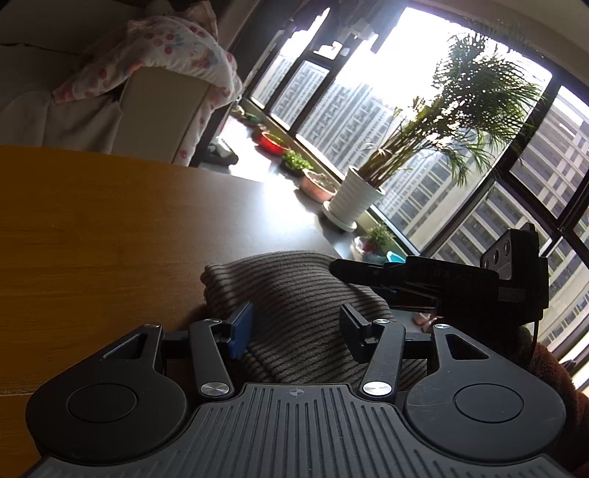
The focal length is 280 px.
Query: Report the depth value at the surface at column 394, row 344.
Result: 8.3cm
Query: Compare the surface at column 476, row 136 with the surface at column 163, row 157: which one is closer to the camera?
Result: the surface at column 163, row 157
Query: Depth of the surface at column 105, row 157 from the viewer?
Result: 26.1cm
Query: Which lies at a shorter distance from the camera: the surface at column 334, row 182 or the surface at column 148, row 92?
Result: the surface at column 148, row 92
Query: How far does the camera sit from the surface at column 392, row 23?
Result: 162.1cm
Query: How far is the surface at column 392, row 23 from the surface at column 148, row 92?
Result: 212.5cm
